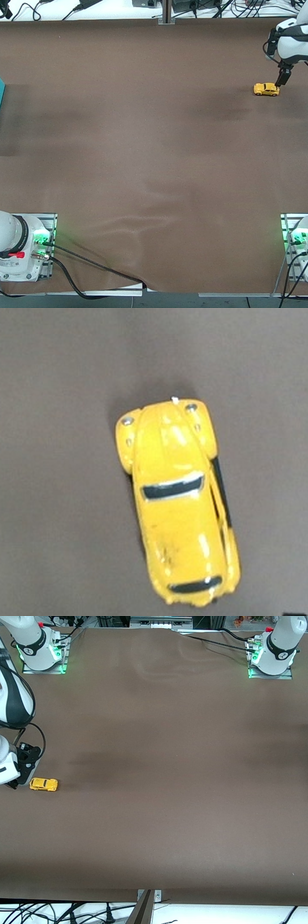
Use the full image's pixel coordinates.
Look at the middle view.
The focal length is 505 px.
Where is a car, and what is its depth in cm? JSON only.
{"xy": [176, 506], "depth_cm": 22.9}
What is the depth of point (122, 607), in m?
0.27
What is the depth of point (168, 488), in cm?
23.0
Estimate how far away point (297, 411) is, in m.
0.26
